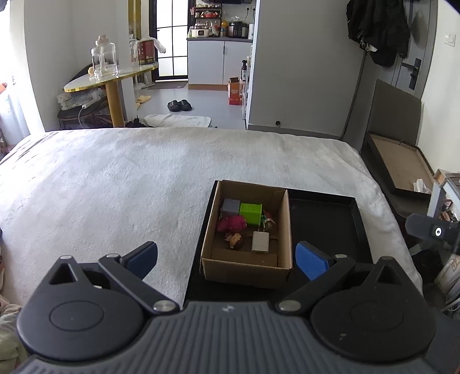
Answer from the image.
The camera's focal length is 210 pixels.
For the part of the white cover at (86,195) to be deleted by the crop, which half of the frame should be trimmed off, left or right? Left.
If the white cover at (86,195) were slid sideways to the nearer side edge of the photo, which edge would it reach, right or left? Left.
